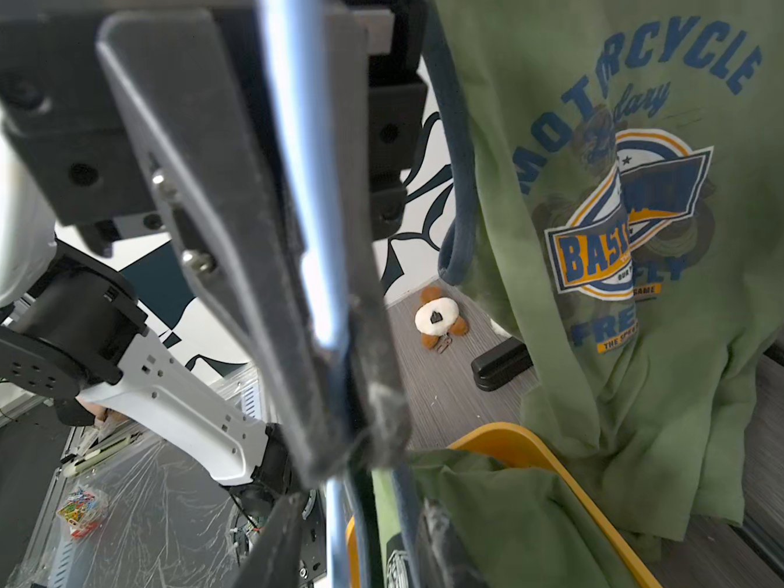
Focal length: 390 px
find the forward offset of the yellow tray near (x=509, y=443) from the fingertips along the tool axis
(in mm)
261 mm

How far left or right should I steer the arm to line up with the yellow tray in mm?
Right by 153 mm

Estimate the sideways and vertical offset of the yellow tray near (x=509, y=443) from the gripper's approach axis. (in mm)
Right by 153 mm; down by 249 mm

